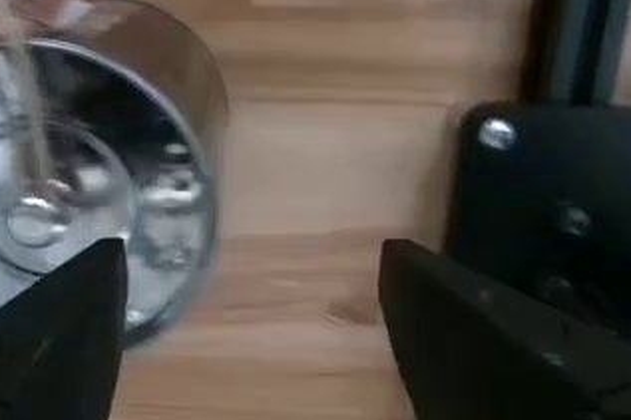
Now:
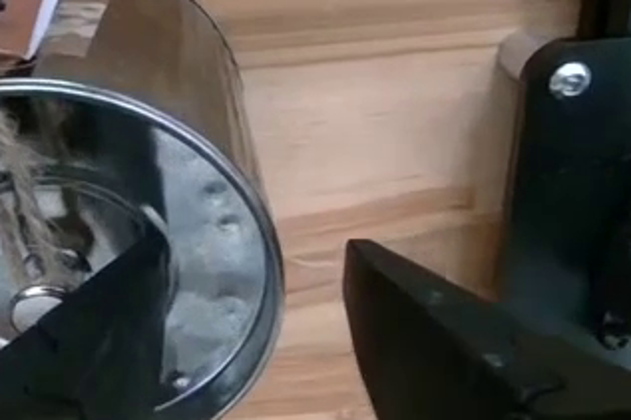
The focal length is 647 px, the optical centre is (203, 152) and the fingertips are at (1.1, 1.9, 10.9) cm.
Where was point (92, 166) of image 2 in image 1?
[89, 123]
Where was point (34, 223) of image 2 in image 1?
[40, 156]
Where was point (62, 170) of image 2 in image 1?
[67, 119]
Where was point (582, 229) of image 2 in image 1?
[505, 270]
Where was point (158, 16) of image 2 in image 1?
[165, 34]
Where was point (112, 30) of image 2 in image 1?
[124, 31]
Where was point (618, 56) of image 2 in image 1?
[537, 119]
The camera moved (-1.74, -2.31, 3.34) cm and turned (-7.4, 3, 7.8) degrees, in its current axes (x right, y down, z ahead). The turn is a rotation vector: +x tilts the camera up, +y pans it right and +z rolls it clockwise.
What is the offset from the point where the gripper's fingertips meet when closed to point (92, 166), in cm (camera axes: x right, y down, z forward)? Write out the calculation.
In image 1: (89, 123)
Lens distortion: small
Corrected for the turn = (89, 123) rotated by (7.4, -3, -7.8) degrees = (43, 56)
Parallax in y = 56 − 166 = -110 px
Pixels from centre = 56 − 152 = -96 px
Depth = (focal length × move down − pixels from centre × move ahead) ÷ parallax = (647 × (-2.31) − (-96) × 3.34) ÷ (-110) = (-1494.57 − (-320.64)) ÷ (-110) = -1173.93 ÷ (-110) = 10.7 cm
Right of the camera = (x − centre x) × depth ÷ focal length = (92 − 203) × 10.7 ÷ 647 = -1.8 cm
Down from the camera = (y − centre y) × depth ÷ focal length = (166 − 152) × 10.7 ÷ 647 = 0.2 cm
From the fingertips = (right, down, depth) − fingertips = (-1.8, 0.2, 10.7) − (1.1, 1.9, 10.9) = (-2.9, -1.7, -0.2) cm
Between the fingers? maybe
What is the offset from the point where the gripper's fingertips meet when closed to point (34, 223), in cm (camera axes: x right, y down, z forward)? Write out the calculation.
In image 1: (40, 156)
Lens distortion: small
Corrected for the turn = (40, 156) rotated by (7.4, -3, -7.8) degrees = (-1, 97)
Parallax in y = 97 − 223 = -126 px
Pixels from centre = 97 − 152 = -55 px
Depth = (focal length × move down − pixels from centre × move ahead) ÷ parallax = (647 × (-2.31) − (-55) × 3.34) ÷ (-126) = (-1494.57 − (-183.7)) ÷ (-126) = -1310.87 ÷ (-126) = 10.4 cm
Right of the camera = (x − centre x) × depth ÷ focal length = (34 − 203) × 10.4 ÷ 647 = -2.7 cm
Down from the camera = (y − centre y) × depth ÷ focal length = (223 − 152) × 10.4 ÷ 647 = 1.1 cm
From the fingertips = (right, down, depth) − fingertips = (-2.7, 1.1, 10.4) − (1.1, 1.9, 10.9) = (-3.8, -0.8, -0.5) cm
Between the fingers? maybe
